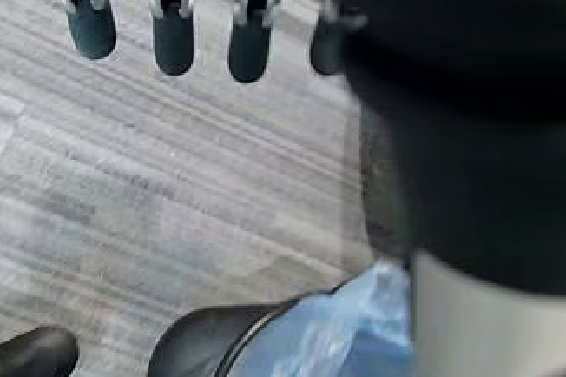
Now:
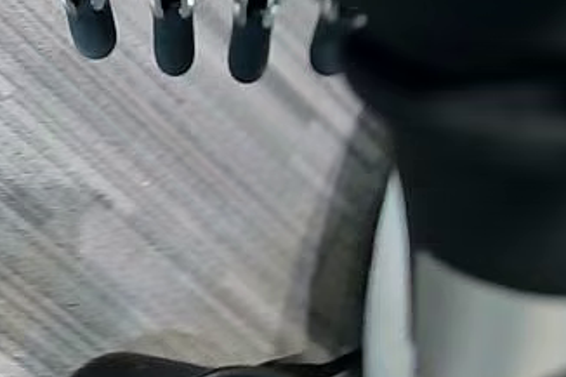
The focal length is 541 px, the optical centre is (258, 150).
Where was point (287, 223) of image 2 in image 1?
[322, 149]
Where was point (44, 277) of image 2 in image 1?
[106, 268]
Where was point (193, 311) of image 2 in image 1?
[254, 263]
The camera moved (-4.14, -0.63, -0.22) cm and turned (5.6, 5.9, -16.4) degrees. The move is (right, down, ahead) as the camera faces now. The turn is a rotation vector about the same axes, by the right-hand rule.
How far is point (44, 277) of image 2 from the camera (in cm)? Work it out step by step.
In image 1: (106, 268)
Lens distortion: small
Without the rotation = (106, 268) rotated by (-5.6, -5.9, 16.4) degrees = (3, 270)
Disparity in x = 3 - 44 = -41 px
Pixels from centre = 3 - 258 = -255 px
Depth = (focal length × move right - pixels from centre × move ahead) / disparity = (541 × (-4.14) - (-255) × (-0.22)) / (-41) = (-2239.74 - 56.1) / (-41) = -2295.84 / (-41) = 56.0 cm
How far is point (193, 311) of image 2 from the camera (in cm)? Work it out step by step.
In image 1: (254, 263)
Lens distortion: small
Without the rotation = (254, 263) rotated by (-5.6, -5.9, 16.4) degrees = (157, 306)
Disparity in x = 157 - 193 = -36 px
Pixels from centre = 157 - 258 = -101 px
Depth = (focal length × move right - pixels from centre × move ahead) / disparity = (541 × (-4.14) - (-101) × (-0.22)) / (-36) = (-2239.74 - 22.22) / (-36) = -2261.96 / (-36) = 62.8 cm
